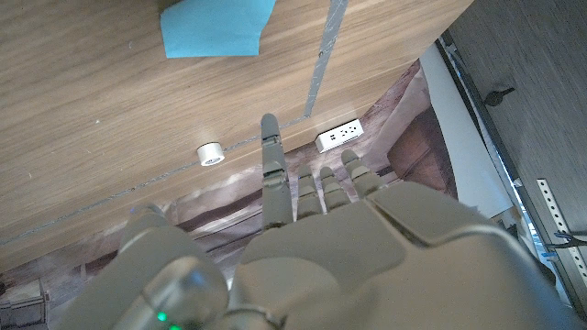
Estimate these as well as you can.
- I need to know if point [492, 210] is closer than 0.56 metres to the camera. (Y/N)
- N
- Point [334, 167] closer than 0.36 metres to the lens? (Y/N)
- N
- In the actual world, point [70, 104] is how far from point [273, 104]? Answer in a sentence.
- The distance separating point [70, 104] and point [273, 104] is roughly 0.214 metres.
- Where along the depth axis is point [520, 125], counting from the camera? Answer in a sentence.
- The estimated depth of point [520, 125] from the camera is 1.194 metres.
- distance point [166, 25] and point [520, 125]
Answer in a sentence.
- The Euclidean distance from point [166, 25] to point [520, 125] measures 1.791 metres.
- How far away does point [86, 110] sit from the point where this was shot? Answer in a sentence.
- Judging by eye, point [86, 110] is 0.175 metres from the camera.
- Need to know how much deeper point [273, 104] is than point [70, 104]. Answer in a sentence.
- Point [273, 104] is farther from the camera than point [70, 104] by 0.145 metres.
